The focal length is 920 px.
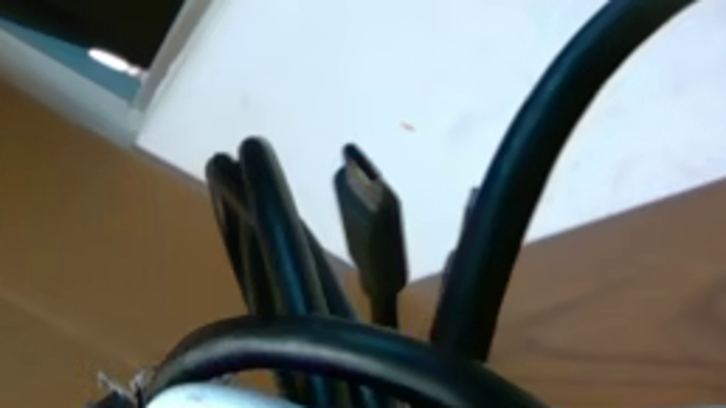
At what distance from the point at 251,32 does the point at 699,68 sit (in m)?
0.331

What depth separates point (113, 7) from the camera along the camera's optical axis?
0.918 m

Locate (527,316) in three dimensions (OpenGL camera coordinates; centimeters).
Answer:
(13.1, -9.2, -81.8)

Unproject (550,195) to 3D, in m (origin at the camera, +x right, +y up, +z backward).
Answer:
(0.146, 0.008, -0.795)

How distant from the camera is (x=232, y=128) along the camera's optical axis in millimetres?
927

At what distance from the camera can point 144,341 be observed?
99.9cm

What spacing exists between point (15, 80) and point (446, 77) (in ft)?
1.840

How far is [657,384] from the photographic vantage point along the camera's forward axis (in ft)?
2.085

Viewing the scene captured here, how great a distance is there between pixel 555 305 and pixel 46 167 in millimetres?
564

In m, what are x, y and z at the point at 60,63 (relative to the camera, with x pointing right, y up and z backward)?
(-0.359, 0.167, -1.040)

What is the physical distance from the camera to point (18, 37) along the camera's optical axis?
1027mm

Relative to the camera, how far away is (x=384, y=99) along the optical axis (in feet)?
2.501

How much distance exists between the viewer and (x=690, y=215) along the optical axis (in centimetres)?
69.3

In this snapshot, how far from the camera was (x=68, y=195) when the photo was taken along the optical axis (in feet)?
3.293

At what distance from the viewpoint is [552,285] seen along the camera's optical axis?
0.805 m

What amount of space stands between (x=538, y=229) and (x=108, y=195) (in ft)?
1.544
